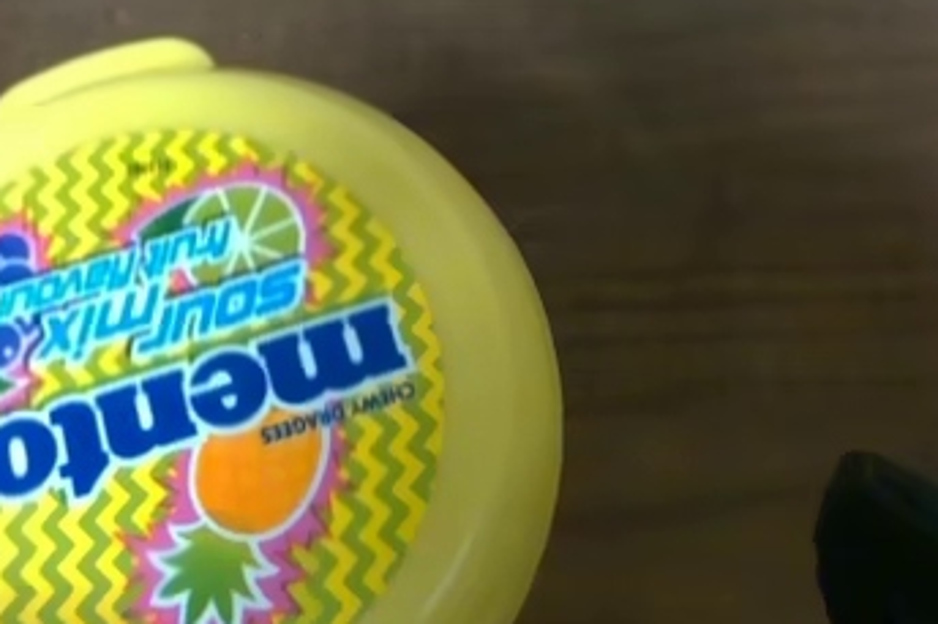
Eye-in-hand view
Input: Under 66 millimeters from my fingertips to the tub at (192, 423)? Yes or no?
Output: yes
